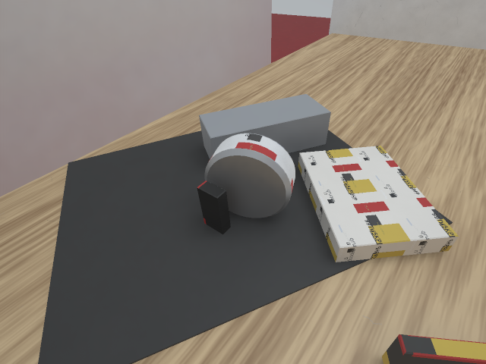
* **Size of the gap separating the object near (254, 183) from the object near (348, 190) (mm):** 25
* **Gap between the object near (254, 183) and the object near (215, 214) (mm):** 4
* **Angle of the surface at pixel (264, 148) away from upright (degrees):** 69
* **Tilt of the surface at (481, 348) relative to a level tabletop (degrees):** 0
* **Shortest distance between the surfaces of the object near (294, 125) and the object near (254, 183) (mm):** 41
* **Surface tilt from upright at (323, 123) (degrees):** 0
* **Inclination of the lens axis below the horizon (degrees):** 40
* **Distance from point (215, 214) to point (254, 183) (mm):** 47
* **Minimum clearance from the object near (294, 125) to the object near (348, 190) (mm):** 31
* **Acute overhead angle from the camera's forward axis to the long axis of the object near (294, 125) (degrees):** 74
